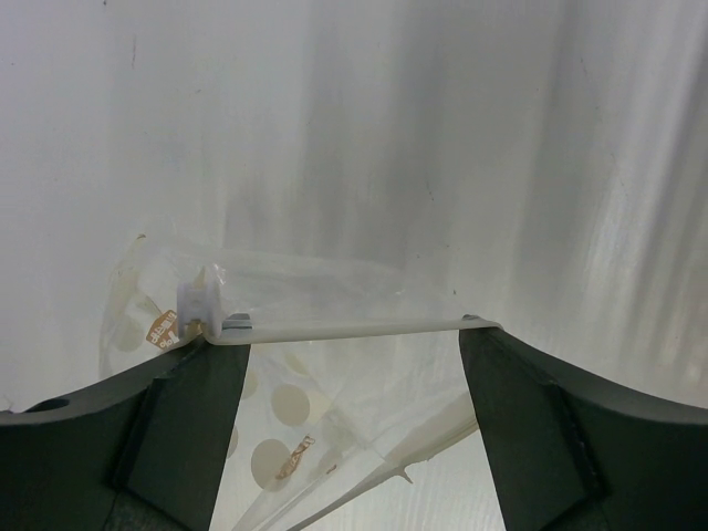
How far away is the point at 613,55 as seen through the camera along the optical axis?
0.166 meters

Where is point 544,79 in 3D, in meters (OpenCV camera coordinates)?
(0.076, -0.078, 0.175)

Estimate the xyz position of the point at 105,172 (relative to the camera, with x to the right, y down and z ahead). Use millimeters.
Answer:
(-155, -60, 263)

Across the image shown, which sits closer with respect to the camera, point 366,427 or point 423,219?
point 423,219

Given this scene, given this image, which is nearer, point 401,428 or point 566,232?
point 566,232

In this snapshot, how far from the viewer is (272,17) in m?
0.207

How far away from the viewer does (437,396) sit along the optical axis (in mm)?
229

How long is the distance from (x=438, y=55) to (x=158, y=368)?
0.544 ft

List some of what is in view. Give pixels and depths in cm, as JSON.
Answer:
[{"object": "white slider", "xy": [200, 294], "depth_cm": 11.8}]

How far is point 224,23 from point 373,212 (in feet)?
0.399

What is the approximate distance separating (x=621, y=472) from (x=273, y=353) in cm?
21.1

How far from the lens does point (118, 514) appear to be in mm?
73

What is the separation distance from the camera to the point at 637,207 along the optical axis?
6.87 inches

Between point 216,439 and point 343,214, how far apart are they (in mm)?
128

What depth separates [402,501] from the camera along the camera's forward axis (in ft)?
0.812

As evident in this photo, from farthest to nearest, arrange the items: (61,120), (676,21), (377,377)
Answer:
(61,120), (377,377), (676,21)

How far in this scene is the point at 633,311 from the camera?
0.184 meters

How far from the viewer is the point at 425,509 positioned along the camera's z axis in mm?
243
